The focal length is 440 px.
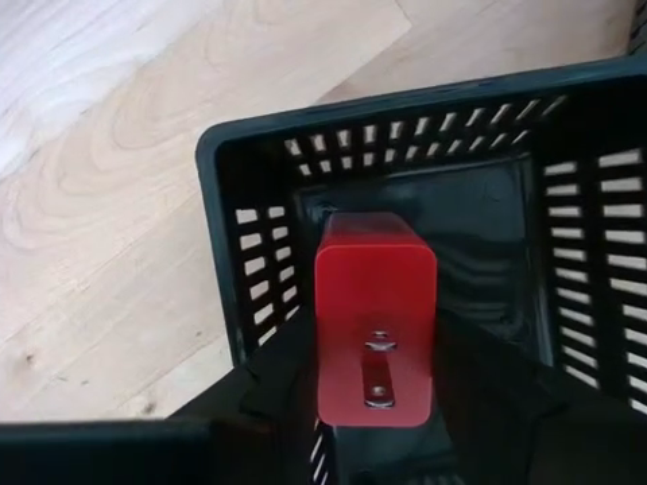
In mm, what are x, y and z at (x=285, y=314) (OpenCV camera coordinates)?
(-12, 23, 137)

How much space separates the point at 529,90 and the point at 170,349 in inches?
5.76

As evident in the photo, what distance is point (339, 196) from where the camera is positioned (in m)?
0.155

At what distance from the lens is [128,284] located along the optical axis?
0.165 meters

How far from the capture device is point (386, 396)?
9.9 cm

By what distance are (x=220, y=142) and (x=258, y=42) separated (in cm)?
6.7

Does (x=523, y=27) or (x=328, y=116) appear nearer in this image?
(x=328, y=116)

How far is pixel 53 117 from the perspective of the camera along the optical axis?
0.159 m

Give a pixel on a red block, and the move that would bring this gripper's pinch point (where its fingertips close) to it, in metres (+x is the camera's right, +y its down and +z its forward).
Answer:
[376,310], offset (0.000, -0.005, -0.011)

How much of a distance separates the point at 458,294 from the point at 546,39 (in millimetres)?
92

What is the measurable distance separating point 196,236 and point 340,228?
0.213 ft

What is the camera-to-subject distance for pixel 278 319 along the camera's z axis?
0.131 meters

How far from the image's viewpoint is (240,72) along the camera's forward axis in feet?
0.502

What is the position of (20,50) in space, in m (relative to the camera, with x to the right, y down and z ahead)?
(-0.108, -0.069, 0.157)

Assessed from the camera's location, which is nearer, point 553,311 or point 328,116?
point 328,116

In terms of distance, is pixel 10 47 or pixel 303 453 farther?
pixel 10 47

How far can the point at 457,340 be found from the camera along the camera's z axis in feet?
0.281

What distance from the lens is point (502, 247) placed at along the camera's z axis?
0.500 ft
